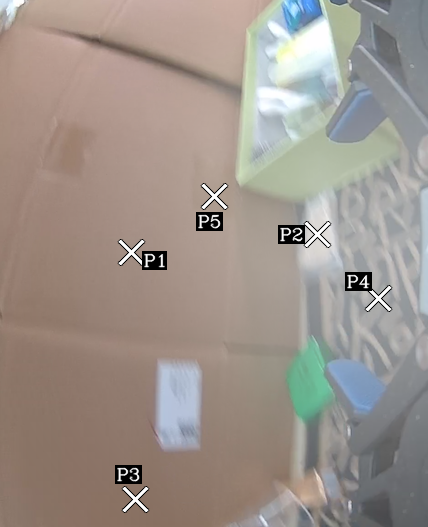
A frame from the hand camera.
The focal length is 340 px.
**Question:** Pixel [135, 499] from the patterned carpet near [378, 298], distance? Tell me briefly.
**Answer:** Straight-line distance, pixel [135, 499] to the patterned carpet near [378, 298]: 29.1 centimetres.

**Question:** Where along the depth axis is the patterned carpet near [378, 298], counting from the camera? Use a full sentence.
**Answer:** Relative to the camera, the patterned carpet near [378, 298] sits at a depth of 27.2 centimetres.

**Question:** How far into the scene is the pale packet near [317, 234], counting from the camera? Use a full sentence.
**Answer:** Seen from the camera, the pale packet near [317, 234] lies at a depth of 35.9 centimetres.

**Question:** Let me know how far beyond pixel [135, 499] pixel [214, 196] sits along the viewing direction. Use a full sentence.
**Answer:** Along the optical axis, pixel [214, 196] is offset behind pixel [135, 499] by 11.4 centimetres.

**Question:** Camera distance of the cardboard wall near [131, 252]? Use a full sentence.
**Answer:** In this image, the depth of the cardboard wall near [131, 252] is roughly 31.6 centimetres.

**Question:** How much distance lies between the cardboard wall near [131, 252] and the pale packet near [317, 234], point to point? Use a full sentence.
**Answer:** A straight line from the cardboard wall near [131, 252] to the pale packet near [317, 234] would be 19.6 centimetres long.

